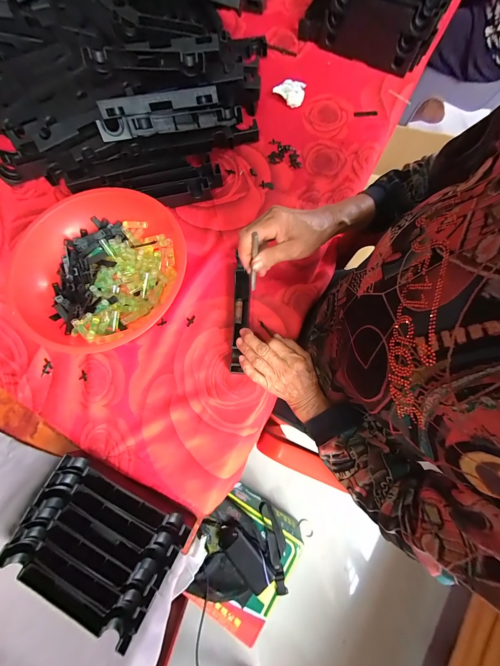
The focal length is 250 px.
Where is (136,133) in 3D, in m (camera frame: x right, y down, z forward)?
(-0.190, -0.338, 0.441)

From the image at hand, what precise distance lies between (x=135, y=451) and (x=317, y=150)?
2.040 ft

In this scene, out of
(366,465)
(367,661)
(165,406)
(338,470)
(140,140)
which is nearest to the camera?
(366,465)

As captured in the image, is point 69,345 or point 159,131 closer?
point 69,345

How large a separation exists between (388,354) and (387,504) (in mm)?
189

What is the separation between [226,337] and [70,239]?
0.306m

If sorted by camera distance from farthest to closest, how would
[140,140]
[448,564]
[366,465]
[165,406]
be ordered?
1. [140,140]
2. [165,406]
3. [366,465]
4. [448,564]

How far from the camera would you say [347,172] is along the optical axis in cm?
48.4

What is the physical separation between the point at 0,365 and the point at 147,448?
0.273 m

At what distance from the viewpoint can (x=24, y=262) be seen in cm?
38.5

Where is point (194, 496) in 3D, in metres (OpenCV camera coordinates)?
(-0.074, 0.221, 0.342)

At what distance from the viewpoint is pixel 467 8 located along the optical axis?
68.8cm

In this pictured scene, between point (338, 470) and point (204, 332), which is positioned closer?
point (338, 470)

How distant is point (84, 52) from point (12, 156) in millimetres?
231

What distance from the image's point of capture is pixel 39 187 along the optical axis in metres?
0.500

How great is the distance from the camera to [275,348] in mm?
346

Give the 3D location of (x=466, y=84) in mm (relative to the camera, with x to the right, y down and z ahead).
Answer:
(663, -758, 773)

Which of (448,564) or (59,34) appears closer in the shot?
(448,564)

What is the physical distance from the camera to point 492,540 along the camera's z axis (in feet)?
0.539

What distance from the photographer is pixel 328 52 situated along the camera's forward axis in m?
0.555

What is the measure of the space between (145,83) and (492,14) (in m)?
0.950

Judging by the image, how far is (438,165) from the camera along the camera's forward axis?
31.0 cm

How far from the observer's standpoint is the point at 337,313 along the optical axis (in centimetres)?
35.2
